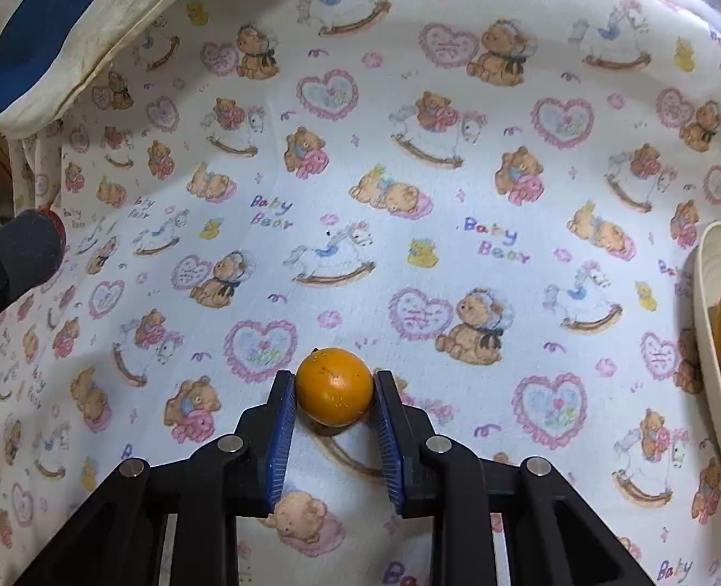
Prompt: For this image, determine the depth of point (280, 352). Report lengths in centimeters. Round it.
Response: Approx. 14 cm

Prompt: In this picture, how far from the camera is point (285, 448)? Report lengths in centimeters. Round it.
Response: Approx. 9 cm

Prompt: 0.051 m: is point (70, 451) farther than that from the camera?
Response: Yes

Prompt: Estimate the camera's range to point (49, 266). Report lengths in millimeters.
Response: Approx. 59 mm

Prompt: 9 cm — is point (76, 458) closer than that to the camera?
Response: No

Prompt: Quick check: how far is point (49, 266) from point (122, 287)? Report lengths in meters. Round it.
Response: Approx. 0.14 m

